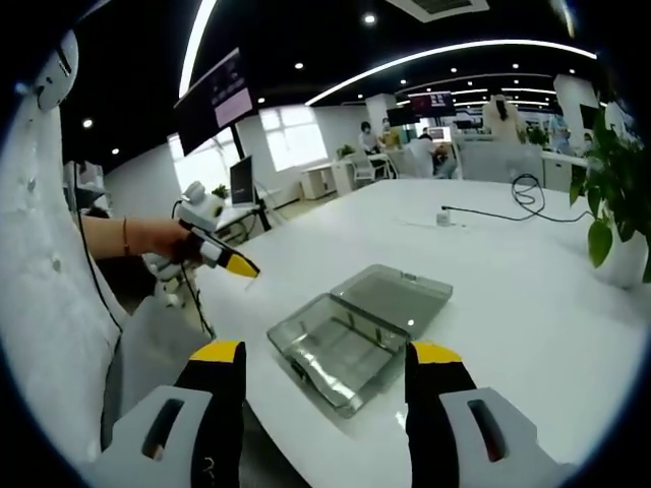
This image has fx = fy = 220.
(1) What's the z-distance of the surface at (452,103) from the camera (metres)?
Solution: 1.899 m
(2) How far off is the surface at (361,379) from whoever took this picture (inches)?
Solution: 8.9 in
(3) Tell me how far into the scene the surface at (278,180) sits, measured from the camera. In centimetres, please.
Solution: 508.1 cm
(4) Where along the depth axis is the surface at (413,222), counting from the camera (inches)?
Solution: 24.0 in
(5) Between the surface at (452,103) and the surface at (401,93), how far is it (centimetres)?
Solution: 406.6 cm
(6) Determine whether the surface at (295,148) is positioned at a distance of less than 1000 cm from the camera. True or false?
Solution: true
